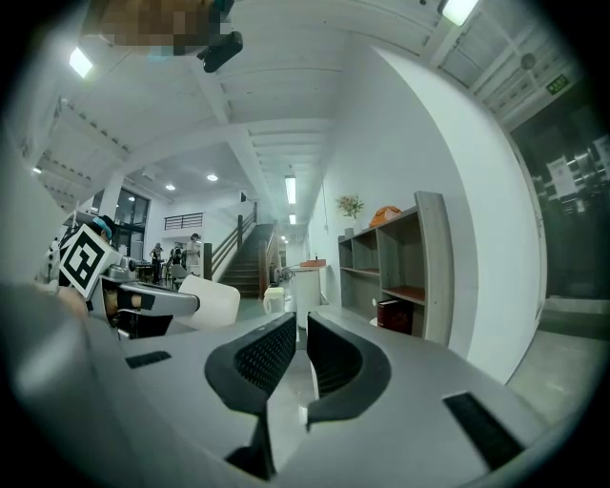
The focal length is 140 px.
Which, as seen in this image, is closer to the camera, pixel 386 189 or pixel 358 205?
pixel 386 189

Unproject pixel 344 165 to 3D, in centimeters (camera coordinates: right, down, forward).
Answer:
(39.0, -76.7, 127.6)

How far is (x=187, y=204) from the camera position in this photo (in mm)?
3217

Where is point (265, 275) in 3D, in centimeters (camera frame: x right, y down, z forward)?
(-88.8, 72.6, 317.5)

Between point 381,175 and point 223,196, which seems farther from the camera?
point 223,196

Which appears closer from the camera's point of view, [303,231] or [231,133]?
[231,133]

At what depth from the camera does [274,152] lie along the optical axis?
2.199 m

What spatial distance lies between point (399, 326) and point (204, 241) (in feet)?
12.772

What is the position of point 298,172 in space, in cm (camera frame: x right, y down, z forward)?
(-11.7, -148.6, 278.8)

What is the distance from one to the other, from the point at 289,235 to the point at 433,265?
3.779 metres

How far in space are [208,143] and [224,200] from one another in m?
1.995

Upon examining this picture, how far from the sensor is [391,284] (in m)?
0.583

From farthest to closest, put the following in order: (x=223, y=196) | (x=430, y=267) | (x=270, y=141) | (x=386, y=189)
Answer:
(x=223, y=196)
(x=270, y=141)
(x=386, y=189)
(x=430, y=267)

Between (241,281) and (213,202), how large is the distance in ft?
7.183

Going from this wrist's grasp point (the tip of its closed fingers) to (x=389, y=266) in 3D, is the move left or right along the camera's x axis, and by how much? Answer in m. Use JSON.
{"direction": "right", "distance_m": 0.389}

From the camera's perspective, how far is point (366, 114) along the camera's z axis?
2.356ft

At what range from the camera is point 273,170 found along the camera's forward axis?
8.834ft

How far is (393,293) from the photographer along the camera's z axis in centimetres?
49.9

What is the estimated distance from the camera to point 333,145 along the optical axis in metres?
1.544

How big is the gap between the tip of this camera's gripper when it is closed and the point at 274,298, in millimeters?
1939

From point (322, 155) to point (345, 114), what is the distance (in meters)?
1.183

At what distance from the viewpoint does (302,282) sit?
1754 millimetres

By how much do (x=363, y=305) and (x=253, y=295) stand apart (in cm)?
276.7

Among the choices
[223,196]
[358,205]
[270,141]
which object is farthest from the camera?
[223,196]

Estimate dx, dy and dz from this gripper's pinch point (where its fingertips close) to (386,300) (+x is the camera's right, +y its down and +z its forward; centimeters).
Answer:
(36.6, 19.5, 45.1)

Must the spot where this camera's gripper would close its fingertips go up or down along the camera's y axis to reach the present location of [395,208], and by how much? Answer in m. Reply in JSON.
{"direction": "up", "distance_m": 0.215}

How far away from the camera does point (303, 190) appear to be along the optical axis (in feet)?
11.322
